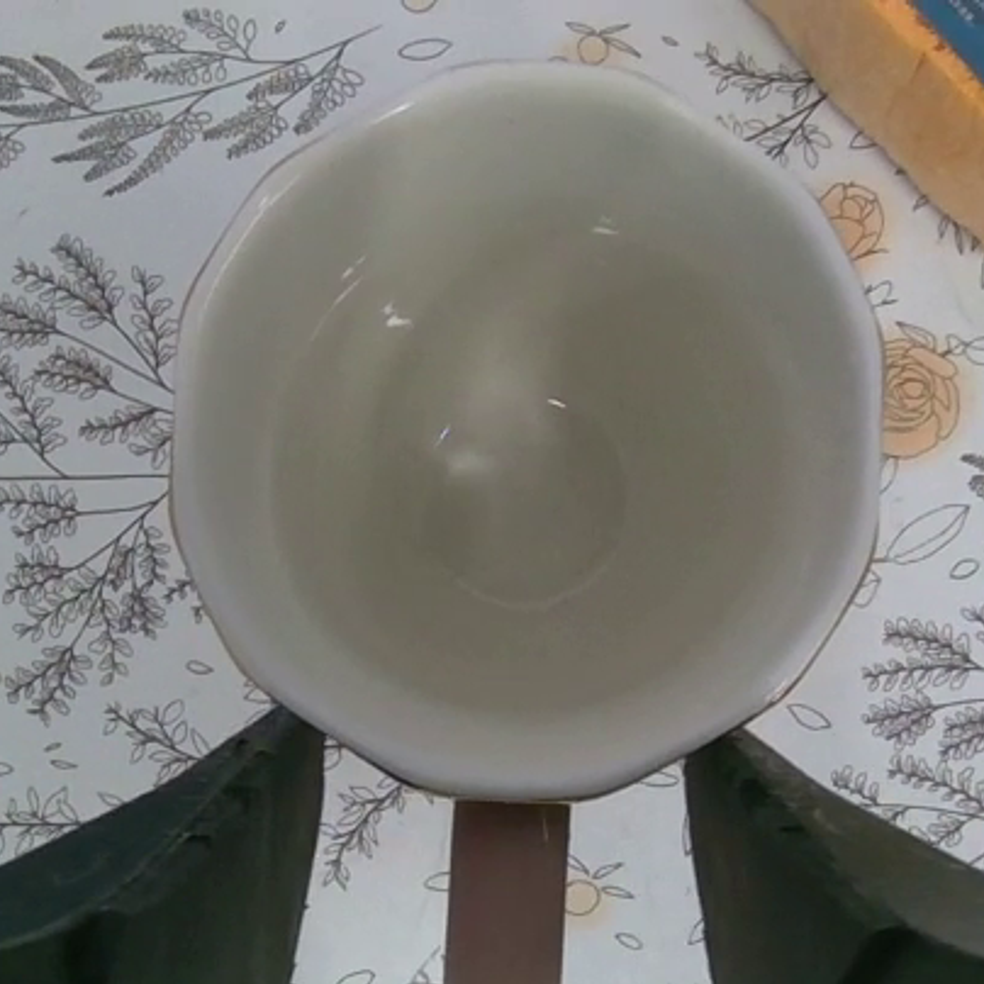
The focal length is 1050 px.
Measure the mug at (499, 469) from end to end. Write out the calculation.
Physical size ≈ 8.1 cm
Endpoints: (313, 721), (741, 144)
Size in the image = sqrt((741 - 313)^2 + (721 - 144)^2) = 718 px
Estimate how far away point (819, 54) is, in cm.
22.0
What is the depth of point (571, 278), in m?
0.128
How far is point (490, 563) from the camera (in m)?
0.136
